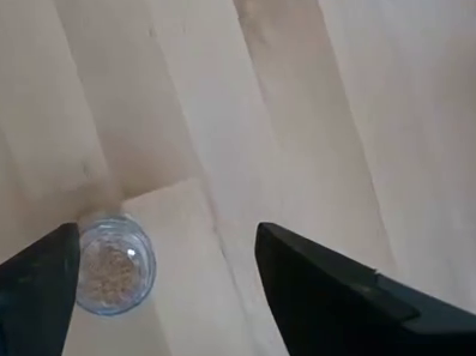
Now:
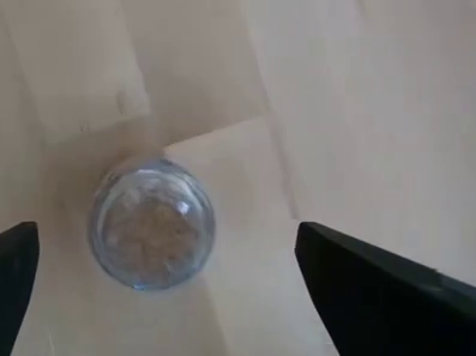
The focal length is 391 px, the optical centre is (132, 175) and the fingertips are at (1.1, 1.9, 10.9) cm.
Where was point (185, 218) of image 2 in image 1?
[132, 261]
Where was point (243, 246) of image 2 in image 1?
[183, 276]
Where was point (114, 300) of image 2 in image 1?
[82, 325]
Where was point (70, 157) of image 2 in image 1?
[45, 210]
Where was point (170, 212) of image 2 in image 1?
[121, 257]
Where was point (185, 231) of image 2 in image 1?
[132, 270]
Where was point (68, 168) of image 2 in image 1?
[44, 218]
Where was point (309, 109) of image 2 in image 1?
[232, 170]
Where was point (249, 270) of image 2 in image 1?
[189, 294]
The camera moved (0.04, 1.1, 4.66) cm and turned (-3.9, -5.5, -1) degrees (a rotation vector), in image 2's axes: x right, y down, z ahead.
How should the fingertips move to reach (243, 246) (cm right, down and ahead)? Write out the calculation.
Match in image 1: (183, 276)
Lens distortion: small
With the camera's turn undone = (183, 276) rotated by (3.9, 5.5, 1) degrees = (219, 251)
Parallax in x = 219 − 243 = -24 px
Pixels from centre = 219 − 132 = 87 px
Depth = (focal length × move right − pixels from centre × move ahead) ÷ parallax = (391 × 0.04 − 87 × 4.66) ÷ (-24) = (15.64 − 405.42) ÷ (-24) = -389.78 ÷ (-24) = 16.2 cm
Right of the camera = (x − centre x) × depth ÷ focal length = (243 − 132) × 16.2 ÷ 391 = 4.6 cm
Down from the camera = (y − centre y) × depth ÷ focal length = (246 − 175) × 16.2 ÷ 391 = 2.9 cm
From the fingertips = (right, down, depth) − fingertips = (4.6, 2.9, 16.2) − (1.1, 1.9, 10.9) = (3.5, 1.0, 5.3) cm
Would the fingertips close on that exact spot? no
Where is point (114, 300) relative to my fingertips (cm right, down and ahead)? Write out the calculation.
Match in image 1: (82, 325)
Lens distortion: small
With the camera's turn undone = (82, 325) rotated by (3.9, 5.5, 1) degrees = (118, 294)
Parallax in y = 294 − 300 = -6 px, too small to triangulate
Depth by eye ≈ 17.3 cm
Right of the camera = (x − centre x) × depth ÷ focal length = (114 − 132) × 17.3 ÷ 391 = -0.8 cm
Down from the camera = (y − centre y) × depth ÷ focal length = (300 − 175) × 17.3 ÷ 391 = 5.5 cm
From the fingertips = (right, down, depth) − fingertips = (-0.8, 5.5, 17.3) − (1.1, 1.9, 10.9) = (-1.9, 3.6, 6.4) cm
Would the fingertips close on that exact spot? no
